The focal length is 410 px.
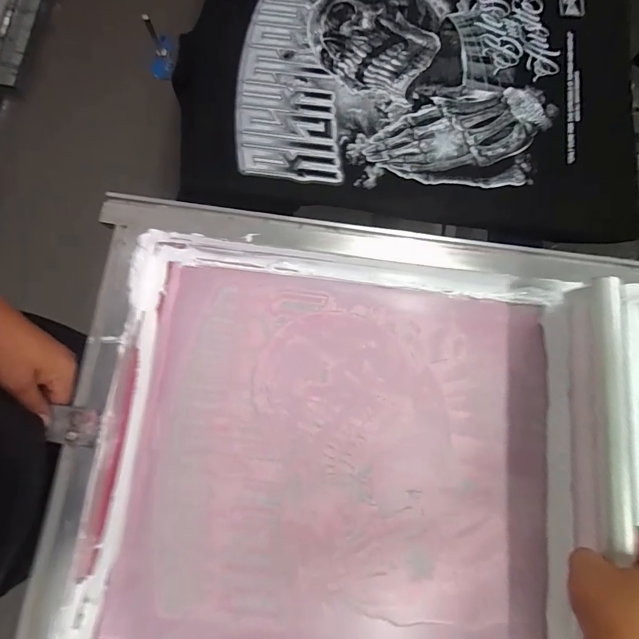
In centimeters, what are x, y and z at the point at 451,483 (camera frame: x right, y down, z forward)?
(14.6, 18.0, 47.9)

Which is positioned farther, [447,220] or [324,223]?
[447,220]

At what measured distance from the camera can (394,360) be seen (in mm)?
493

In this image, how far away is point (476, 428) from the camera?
0.49 m

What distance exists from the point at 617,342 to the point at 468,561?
27.6 cm

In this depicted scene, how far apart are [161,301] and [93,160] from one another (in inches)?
59.22

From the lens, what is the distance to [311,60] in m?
0.56

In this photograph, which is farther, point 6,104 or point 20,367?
point 6,104

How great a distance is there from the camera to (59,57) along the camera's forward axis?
1570mm

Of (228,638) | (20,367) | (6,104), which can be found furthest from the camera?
(6,104)

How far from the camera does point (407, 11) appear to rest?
1.872 feet

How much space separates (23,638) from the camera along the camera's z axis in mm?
415

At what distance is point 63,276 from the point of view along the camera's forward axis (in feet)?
5.40

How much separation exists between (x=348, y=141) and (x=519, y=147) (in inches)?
9.14

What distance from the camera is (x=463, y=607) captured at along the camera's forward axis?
0.46m

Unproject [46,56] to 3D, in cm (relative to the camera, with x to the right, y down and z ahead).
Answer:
(-105.9, -102.0, 148.6)

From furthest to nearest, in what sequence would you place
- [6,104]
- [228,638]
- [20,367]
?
1. [6,104]
2. [228,638]
3. [20,367]

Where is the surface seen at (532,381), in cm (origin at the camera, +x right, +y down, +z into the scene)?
(25.2, 7.1, 50.4)

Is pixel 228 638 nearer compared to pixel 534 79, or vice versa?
pixel 228 638

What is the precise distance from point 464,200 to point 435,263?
0.393 feet

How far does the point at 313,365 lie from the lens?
48.5 centimetres

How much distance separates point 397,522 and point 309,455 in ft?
0.39

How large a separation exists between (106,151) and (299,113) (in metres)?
1.47
